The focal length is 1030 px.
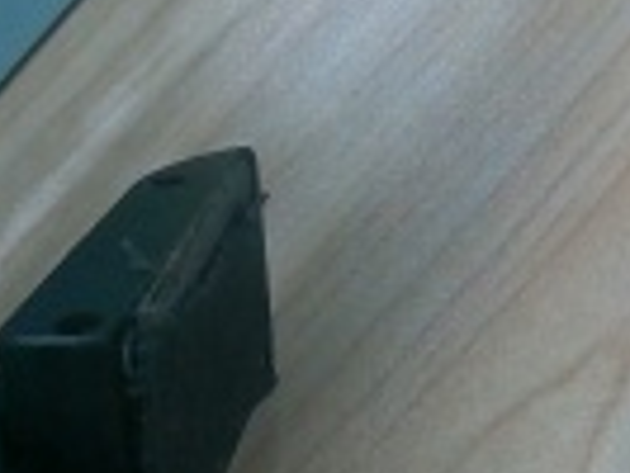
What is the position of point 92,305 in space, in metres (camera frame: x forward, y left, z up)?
(0.073, 0.014, -0.005)

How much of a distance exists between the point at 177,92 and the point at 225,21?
0.43 inches

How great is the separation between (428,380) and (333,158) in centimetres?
2.7

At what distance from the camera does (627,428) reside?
4.00 inches

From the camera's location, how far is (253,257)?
92 mm

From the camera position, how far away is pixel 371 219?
11.2cm

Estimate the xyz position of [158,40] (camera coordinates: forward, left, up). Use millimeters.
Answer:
(123, 17, 23)

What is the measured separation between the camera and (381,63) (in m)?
0.12

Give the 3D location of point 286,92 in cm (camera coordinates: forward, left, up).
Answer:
(11.9, 0.3, 1.6)

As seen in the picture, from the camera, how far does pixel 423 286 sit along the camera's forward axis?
0.357 feet

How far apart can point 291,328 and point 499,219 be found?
2.5 cm

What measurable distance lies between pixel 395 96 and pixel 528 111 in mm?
15

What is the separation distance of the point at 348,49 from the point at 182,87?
1.9 centimetres

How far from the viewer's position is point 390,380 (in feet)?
0.34

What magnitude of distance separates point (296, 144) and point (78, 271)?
1.72 inches

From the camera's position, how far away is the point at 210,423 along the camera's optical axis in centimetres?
8.2

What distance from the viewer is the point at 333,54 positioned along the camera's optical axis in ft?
0.40

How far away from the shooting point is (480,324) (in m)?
0.11
